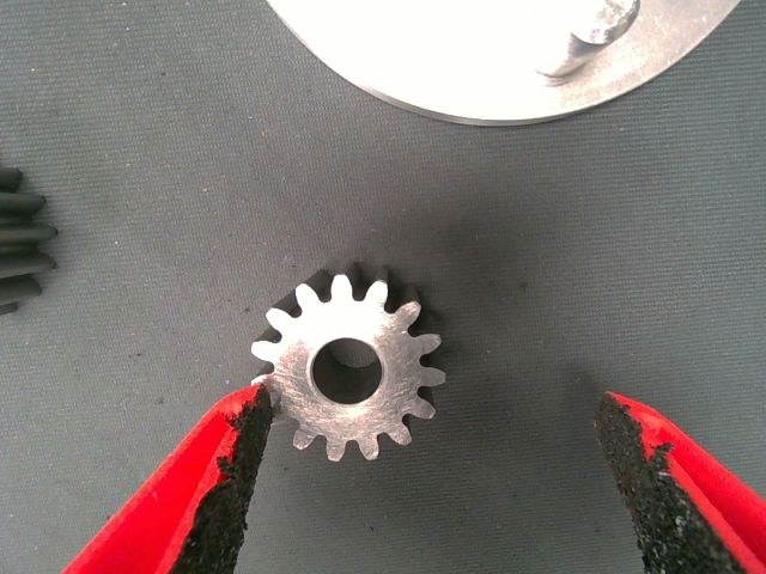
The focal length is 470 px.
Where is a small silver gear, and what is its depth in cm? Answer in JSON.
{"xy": [344, 317], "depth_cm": 9.3}
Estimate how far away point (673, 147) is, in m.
0.12
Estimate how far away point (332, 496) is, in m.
0.13
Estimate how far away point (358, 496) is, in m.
0.13
